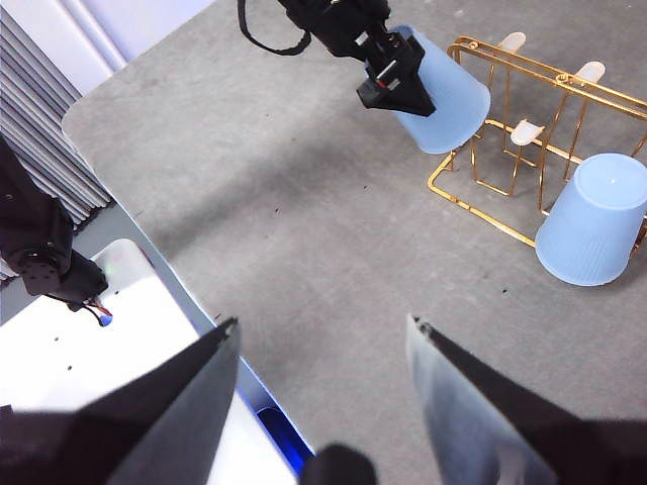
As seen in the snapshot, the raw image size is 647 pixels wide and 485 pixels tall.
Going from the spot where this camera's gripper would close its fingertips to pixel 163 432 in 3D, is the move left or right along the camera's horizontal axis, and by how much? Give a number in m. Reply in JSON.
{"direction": "left", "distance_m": 0.031}

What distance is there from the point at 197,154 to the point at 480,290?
0.451 meters

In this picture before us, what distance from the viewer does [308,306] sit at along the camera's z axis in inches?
20.70

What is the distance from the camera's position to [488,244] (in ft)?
1.686

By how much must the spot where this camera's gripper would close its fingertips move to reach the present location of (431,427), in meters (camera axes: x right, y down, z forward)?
(0.024, 0.017, -0.009)

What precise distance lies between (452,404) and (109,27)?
160.4 cm

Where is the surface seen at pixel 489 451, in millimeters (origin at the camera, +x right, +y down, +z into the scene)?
(29, 39, 86)

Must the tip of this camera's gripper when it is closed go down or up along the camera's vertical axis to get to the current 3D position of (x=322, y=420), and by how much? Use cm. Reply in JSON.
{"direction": "down", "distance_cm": 15.2}

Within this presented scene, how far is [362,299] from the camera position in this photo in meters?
0.515

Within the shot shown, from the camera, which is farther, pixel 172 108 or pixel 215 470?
pixel 172 108

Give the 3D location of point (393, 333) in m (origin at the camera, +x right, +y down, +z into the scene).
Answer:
(0.067, 0.100, 0.488)

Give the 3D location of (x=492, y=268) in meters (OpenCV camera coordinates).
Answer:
(0.176, 0.030, 0.499)

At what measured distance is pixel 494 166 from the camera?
562mm

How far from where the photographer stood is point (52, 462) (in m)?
0.053

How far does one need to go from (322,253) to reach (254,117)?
27.2cm

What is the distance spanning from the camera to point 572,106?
0.579 m

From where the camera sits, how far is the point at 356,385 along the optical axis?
0.471 metres

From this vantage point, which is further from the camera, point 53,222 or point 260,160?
point 260,160

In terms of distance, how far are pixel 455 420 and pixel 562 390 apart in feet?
1.280

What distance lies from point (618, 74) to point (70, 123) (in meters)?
0.845

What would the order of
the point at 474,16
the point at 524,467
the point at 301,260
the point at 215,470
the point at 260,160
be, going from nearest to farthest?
1. the point at 524,467
2. the point at 215,470
3. the point at 301,260
4. the point at 260,160
5. the point at 474,16

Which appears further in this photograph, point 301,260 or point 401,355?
point 301,260

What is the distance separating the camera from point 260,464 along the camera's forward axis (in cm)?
45.8

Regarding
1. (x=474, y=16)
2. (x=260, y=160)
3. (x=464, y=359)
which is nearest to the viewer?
(x=464, y=359)

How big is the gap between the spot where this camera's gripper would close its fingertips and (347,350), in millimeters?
378

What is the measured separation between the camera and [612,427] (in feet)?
0.194

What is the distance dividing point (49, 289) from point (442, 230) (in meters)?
0.451
